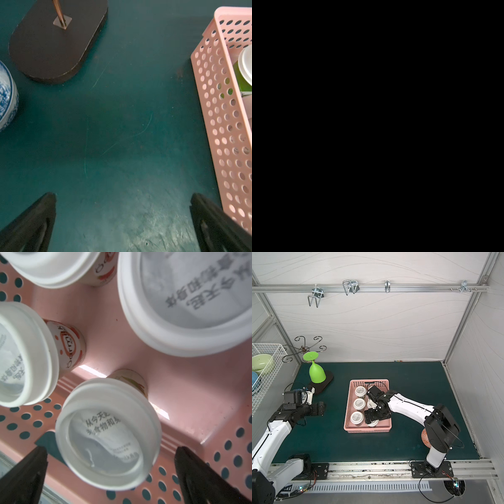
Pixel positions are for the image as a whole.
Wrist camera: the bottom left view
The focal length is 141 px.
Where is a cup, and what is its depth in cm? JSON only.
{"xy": [99, 426], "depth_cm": 8.6}
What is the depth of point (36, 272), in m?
0.08
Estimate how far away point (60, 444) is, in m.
0.10
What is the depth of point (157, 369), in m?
0.14
